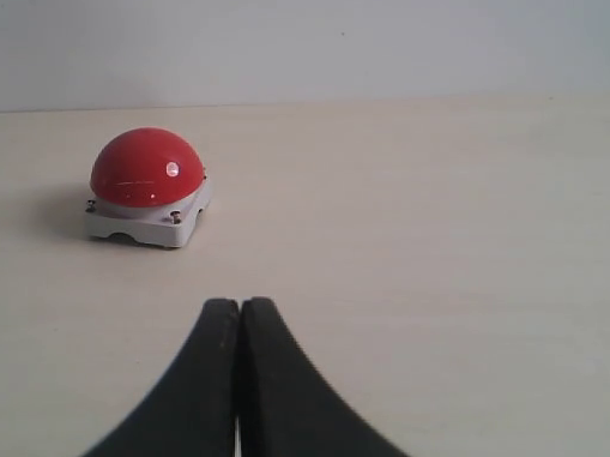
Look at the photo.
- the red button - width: 85mm
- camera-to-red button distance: 444mm
